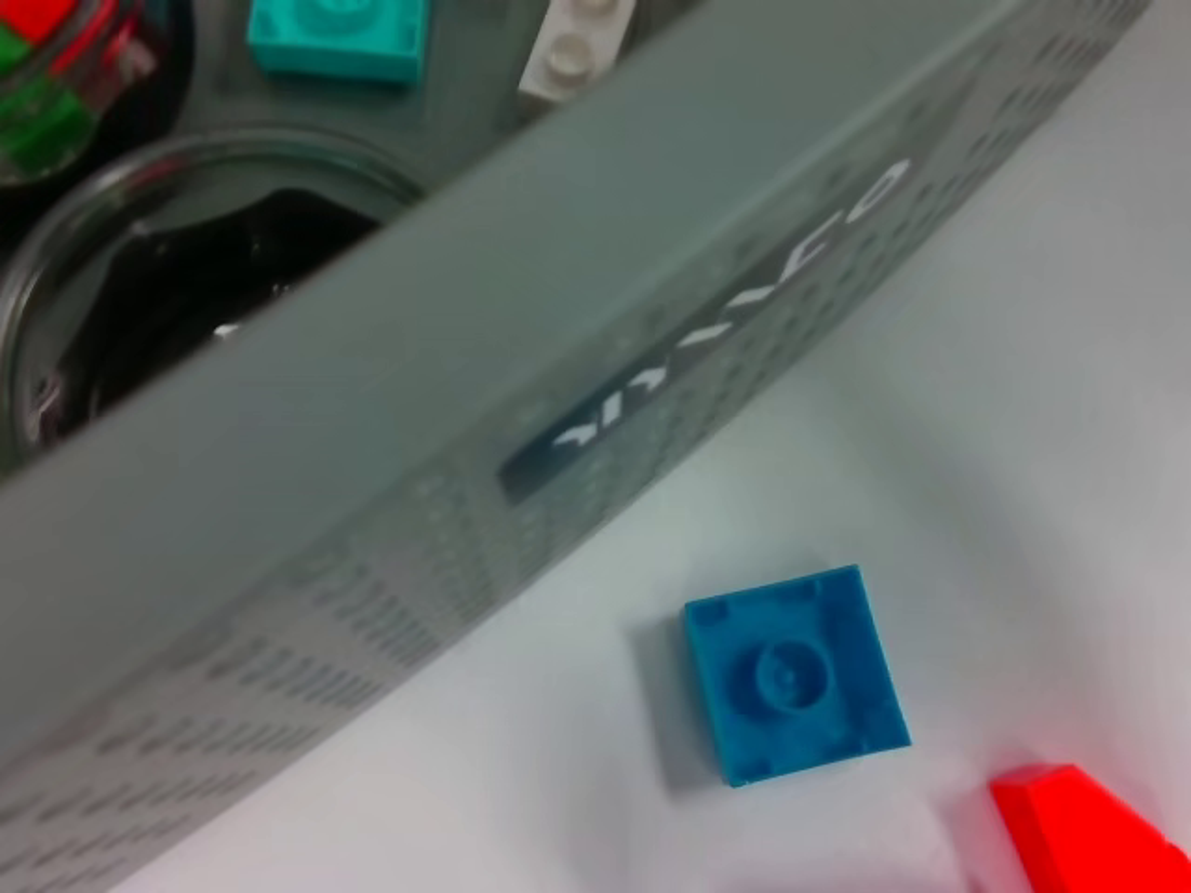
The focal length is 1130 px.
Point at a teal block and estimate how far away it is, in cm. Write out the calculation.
Pixel: (335, 32)
Edges: (248, 43), (425, 43)
Apparent span = 425 − 248 = 177 px
Actual span ≈ 3.2 cm
Depth = focal length × actual span / apparent span = 1130 × 3.2 / 177 = 20.4 cm
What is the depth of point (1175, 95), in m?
0.232
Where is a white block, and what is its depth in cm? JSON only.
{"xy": [587, 39], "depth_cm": 21.5}
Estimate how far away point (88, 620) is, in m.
0.049
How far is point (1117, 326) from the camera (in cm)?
21.9
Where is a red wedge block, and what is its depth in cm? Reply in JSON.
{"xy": [1089, 838], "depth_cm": 18.5}
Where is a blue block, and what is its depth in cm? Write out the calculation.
Pixel: (799, 672)
Edges: (702, 697), (883, 653)
Apparent span = √((883 − 702)² + (697 − 653)²) = 186 px
Actual span ≈ 3.2 cm
Depth = focal length × actual span / apparent span = 1130 × 3.2 / 186 = 19.4 cm
